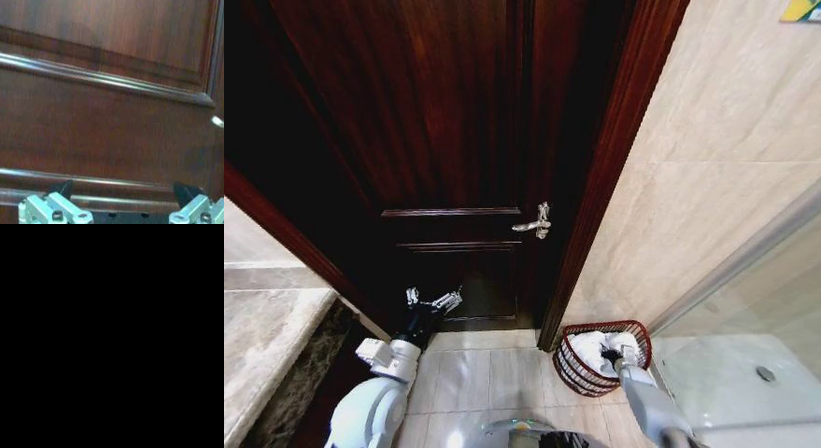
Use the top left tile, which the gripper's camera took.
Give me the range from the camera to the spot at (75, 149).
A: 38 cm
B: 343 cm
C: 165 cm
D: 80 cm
A
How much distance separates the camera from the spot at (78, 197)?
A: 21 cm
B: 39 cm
B
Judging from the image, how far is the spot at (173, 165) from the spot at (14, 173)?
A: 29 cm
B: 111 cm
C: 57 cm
A
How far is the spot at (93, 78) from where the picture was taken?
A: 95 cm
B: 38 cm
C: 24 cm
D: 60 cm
B
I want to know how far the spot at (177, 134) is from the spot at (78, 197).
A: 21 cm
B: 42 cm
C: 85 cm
A
